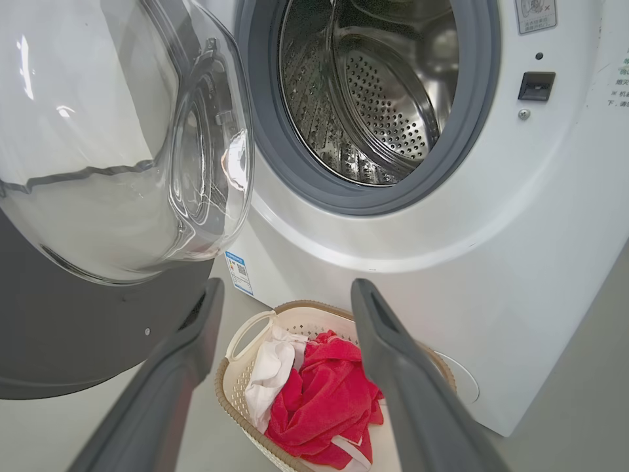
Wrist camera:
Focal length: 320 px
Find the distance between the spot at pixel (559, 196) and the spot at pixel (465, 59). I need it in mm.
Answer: Estimated: 139 mm.
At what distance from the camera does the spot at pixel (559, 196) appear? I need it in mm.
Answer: Close to 286 mm.
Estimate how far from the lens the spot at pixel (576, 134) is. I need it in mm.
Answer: Roughly 260 mm.
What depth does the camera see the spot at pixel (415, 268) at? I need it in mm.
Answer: I'd estimate 409 mm.
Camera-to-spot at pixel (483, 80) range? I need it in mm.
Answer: Its depth is about 290 mm.
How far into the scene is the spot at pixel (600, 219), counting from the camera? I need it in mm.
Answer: Around 277 mm.
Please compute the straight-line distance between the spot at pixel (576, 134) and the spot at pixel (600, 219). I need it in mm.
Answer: Around 73 mm.
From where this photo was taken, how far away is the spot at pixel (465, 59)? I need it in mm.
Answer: It's about 287 mm away.
